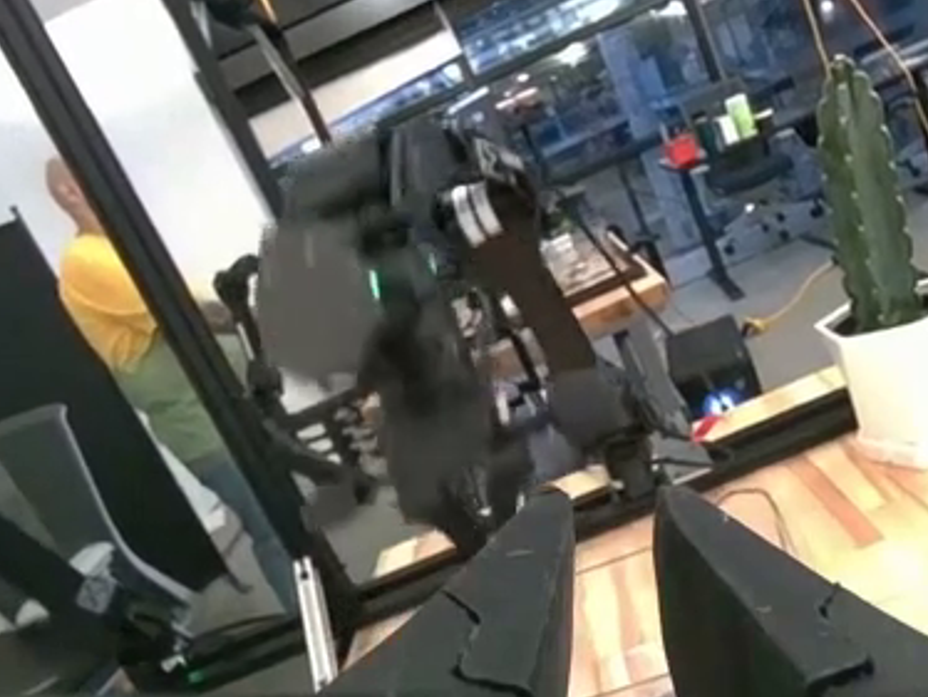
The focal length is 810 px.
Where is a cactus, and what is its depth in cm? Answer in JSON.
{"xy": [857, 145], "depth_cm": 67.9}
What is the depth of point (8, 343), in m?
2.983
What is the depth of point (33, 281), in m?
3.018
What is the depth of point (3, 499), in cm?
210.5
